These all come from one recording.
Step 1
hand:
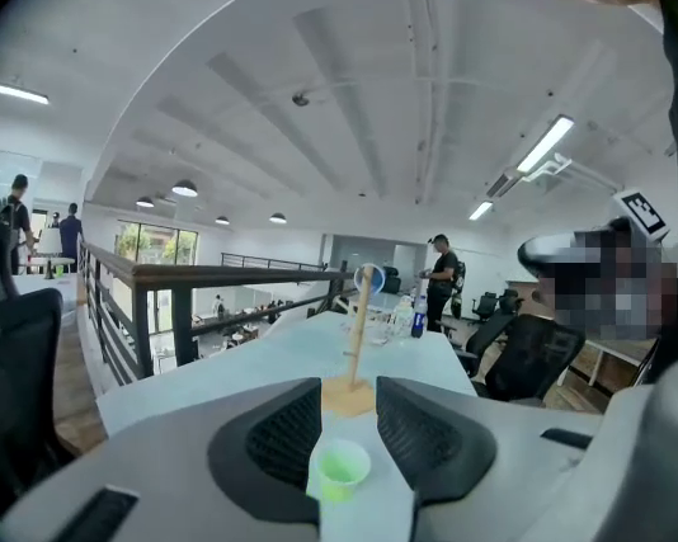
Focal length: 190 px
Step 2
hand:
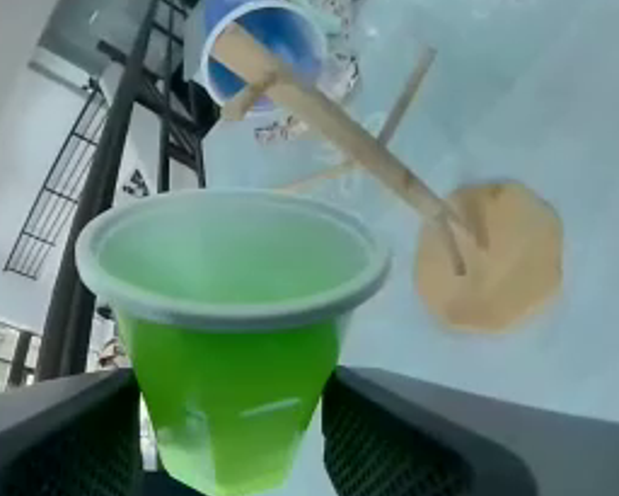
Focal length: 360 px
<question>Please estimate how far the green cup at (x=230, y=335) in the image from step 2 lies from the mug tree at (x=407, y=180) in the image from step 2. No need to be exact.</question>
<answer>0.2 m</answer>
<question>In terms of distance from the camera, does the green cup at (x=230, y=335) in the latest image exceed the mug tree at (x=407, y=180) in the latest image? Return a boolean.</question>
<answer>false</answer>
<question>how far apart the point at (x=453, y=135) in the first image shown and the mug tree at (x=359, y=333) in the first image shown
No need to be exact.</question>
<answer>3.8 m</answer>
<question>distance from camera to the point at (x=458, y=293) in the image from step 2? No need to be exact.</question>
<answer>0.4 m</answer>
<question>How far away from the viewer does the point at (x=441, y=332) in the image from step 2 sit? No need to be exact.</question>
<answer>0.4 m</answer>
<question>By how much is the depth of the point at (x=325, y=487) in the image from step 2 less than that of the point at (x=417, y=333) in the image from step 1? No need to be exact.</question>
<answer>0.6 m</answer>
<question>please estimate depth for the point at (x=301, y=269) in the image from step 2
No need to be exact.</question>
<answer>0.1 m</answer>
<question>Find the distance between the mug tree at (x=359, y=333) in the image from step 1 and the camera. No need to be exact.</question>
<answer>0.4 m</answer>
